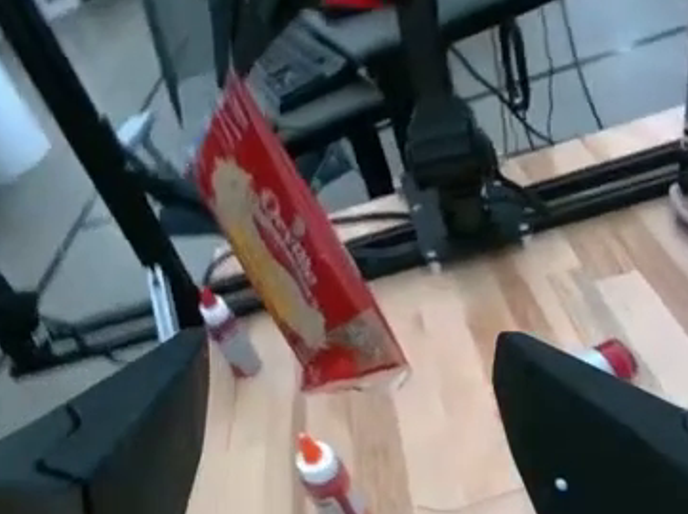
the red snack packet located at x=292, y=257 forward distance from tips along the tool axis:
197 millimetres
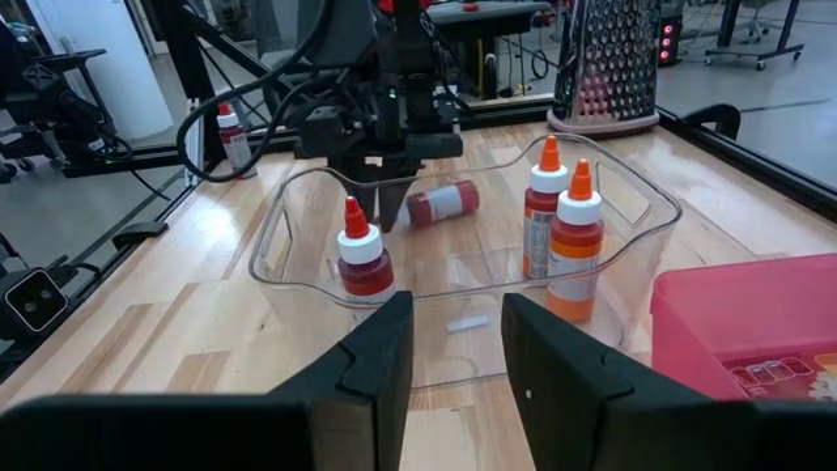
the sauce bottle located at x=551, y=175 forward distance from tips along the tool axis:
194 millimetres
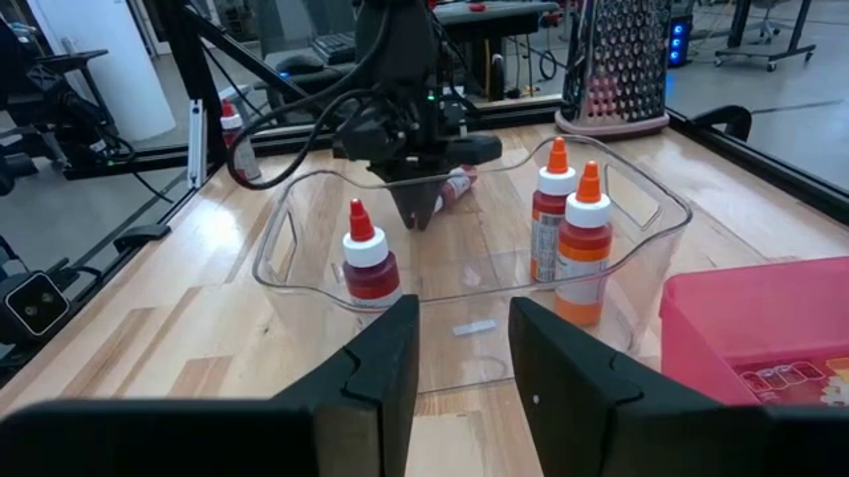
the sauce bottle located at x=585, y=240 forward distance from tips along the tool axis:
165 millimetres
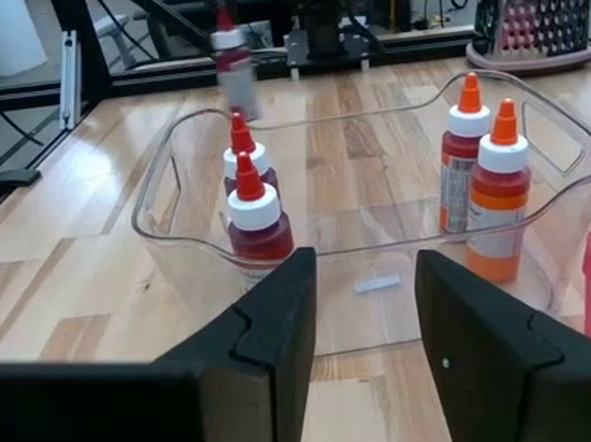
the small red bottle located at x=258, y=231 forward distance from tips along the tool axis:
135 millimetres
